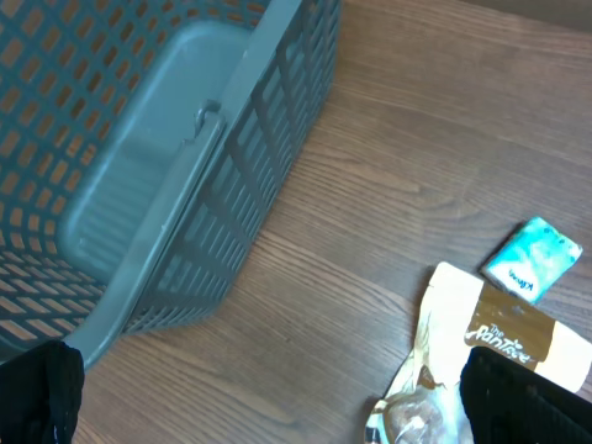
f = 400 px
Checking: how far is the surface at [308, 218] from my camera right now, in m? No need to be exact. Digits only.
0.46

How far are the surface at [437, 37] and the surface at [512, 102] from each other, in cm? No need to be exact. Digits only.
12

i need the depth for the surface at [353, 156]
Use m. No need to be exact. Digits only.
0.48

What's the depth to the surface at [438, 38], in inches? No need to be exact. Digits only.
20

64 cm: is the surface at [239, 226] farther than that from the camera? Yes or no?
No

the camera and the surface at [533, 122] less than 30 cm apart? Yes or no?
No

